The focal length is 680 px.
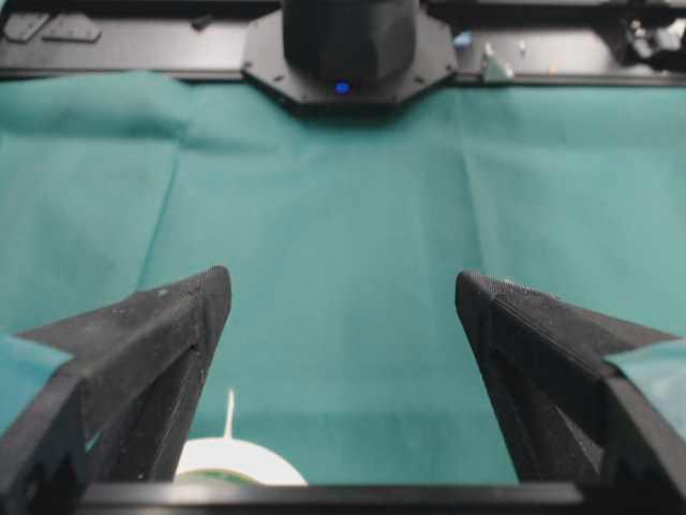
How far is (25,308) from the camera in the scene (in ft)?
1.47

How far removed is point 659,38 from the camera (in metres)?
0.71

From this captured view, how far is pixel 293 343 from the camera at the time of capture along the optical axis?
421 mm

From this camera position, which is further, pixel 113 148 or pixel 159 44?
pixel 159 44

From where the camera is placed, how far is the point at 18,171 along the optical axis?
550 mm

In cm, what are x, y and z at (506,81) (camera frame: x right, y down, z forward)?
(16.5, -16.1, 64.0)

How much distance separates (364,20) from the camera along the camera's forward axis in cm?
58.4

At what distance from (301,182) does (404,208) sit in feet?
0.28

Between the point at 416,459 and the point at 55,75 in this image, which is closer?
the point at 416,459

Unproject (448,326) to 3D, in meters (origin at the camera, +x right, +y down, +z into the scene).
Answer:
(0.074, 0.047, 0.432)

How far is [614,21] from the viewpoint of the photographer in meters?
0.75

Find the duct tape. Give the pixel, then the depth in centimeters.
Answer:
[237, 465], 32.8 centimeters

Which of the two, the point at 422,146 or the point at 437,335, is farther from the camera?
the point at 422,146

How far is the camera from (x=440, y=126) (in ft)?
1.96

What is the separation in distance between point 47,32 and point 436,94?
42.3cm

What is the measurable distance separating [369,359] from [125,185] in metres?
0.25

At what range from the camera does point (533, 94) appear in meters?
0.63

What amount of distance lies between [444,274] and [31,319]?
27.5 centimetres
